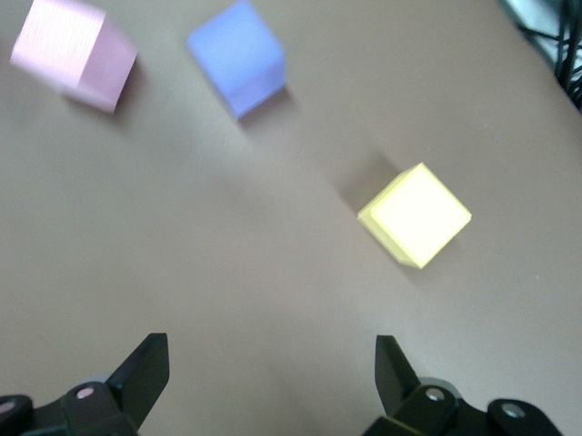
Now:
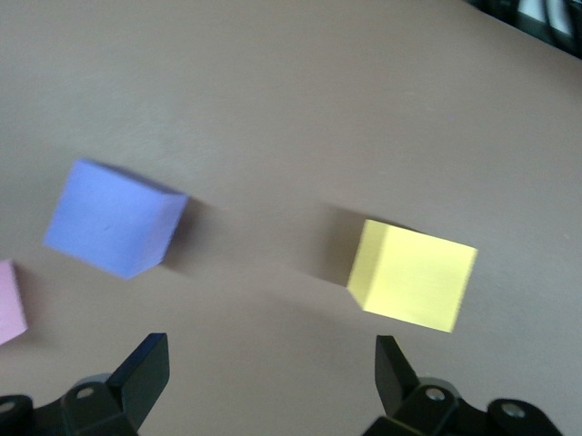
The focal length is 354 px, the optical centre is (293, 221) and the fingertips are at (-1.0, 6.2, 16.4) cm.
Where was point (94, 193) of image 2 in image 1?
[239, 22]
